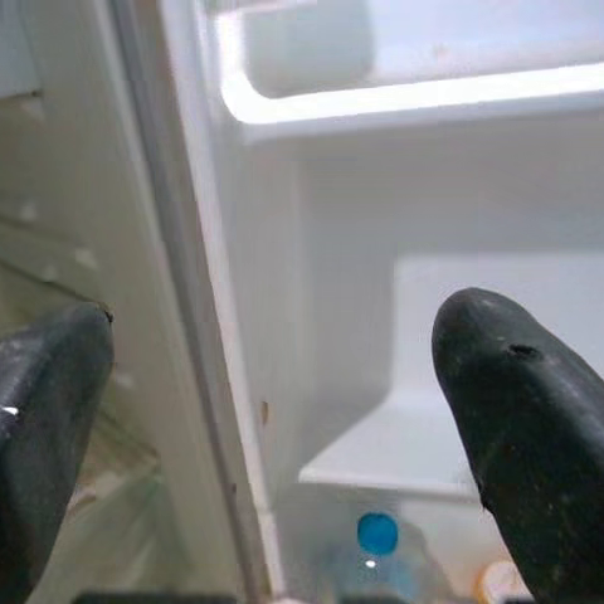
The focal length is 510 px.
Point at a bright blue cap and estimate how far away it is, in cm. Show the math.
Position in the image: (378, 531)
Edge pixels: (357, 534), (398, 534)
Apparent size = 398 − 357 = 41 px
True size ≈ 3.0 cm
Depth = focal length × true size ÷ apparent size = 510 × 3.0 ÷ 41 = 37.3 cm
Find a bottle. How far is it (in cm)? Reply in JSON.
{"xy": [385, 566], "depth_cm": 40.0}
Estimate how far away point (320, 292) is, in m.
0.313
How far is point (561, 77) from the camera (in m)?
0.184
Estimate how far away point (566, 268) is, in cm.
27.1
